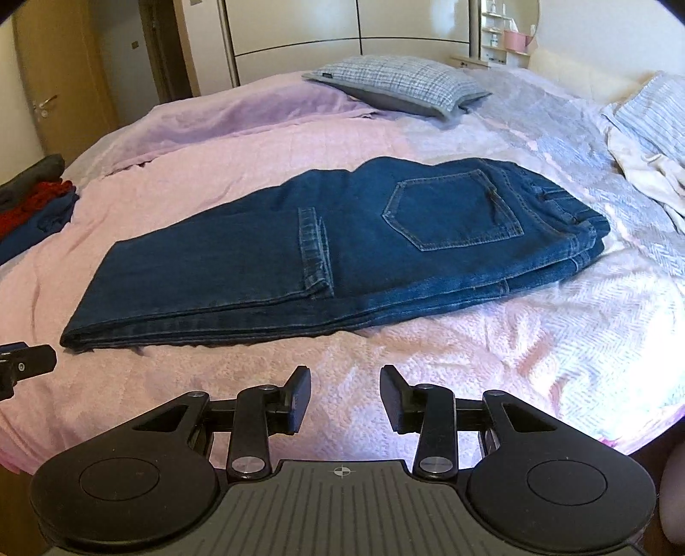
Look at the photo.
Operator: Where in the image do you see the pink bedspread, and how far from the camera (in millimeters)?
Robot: (471, 355), 214 mm
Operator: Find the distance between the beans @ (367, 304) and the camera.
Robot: no beans visible
